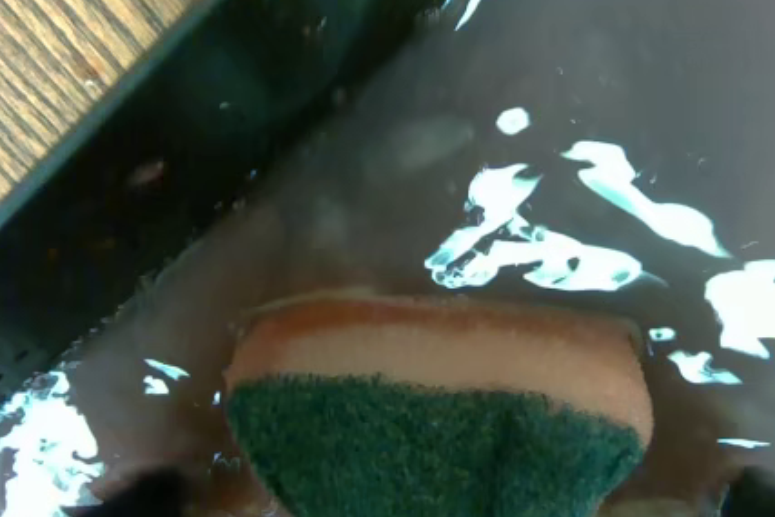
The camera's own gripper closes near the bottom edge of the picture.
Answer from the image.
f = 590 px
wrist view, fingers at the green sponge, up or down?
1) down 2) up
2
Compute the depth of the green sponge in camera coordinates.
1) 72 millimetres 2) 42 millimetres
1
